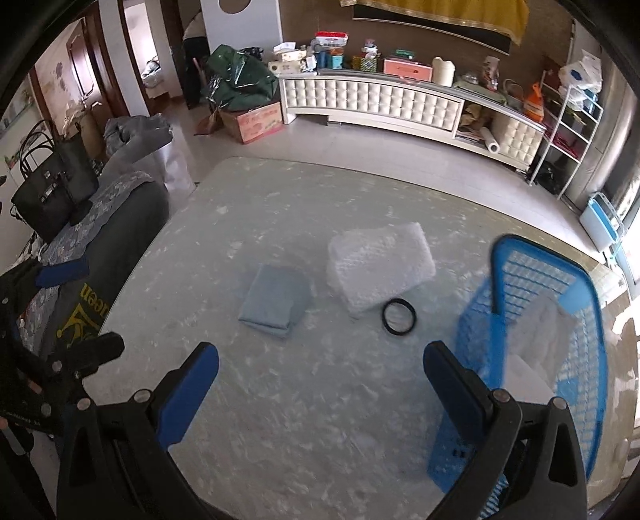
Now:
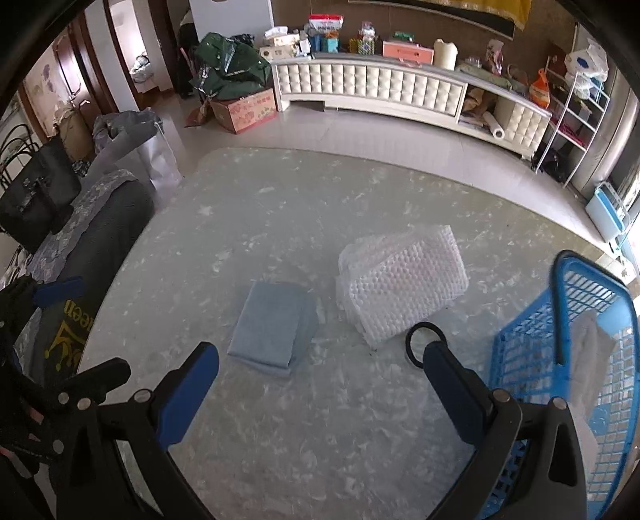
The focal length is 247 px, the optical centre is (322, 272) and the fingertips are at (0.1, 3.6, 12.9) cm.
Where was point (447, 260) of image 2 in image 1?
[416, 249]
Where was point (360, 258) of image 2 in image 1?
[344, 244]
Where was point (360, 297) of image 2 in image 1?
[344, 274]
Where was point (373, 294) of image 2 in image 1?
[355, 272]
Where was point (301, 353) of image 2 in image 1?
[296, 319]
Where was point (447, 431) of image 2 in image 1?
[419, 391]
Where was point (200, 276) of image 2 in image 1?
[216, 260]
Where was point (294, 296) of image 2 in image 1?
[293, 277]
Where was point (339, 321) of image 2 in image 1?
[328, 295]
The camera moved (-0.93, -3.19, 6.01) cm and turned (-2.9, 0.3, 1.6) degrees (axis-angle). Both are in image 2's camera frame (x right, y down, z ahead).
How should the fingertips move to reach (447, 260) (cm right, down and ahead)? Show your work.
In image 1: (416, 249)
Lens distortion: too large to triangulate
Depth by eye ~ 20.2 cm
Right of the camera ~ 11.3 cm
Down from the camera ~ -1.0 cm
From the fingertips = (right, down, depth) - fingertips = (11.3, -1.0, 20.2) - (0.1, 3.6, 12.9) = (11.2, -4.6, 7.3) cm
Between the fingers? no
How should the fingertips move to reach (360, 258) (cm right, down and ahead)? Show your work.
In image 1: (344, 244)
Lens distortion: small
Without the rotation = (344, 244) rotated by (2.9, -0.3, -1.6) degrees = (342, 231)
Disparity in y = 231 - 258 = -27 px
Pixels from centre = 231 - 272 = -41 px
Depth = (focal length * move down - pixels from centre * move ahead) / disparity = (247 * (-3.19) - (-41) * 6.01) / (-27) = (-787.93 - (-246.41)) / (-27) = -541.52 / (-27) = 20.1 cm
Right of the camera = (x - centre x) * depth / focal length = (360 - 322) * 20.1 / 247 = 3.1 cm
Down from the camera = (y - centre y) * depth / focal length = (258 - 272) * 20.1 / 247 = -1.1 cm
From the fingertips = (right, down, depth) - fingertips = (3.1, -1.1, 20.1) - (0.1, 3.6, 12.9) = (3.0, -4.7, 7.2) cm
Between the fingers? no
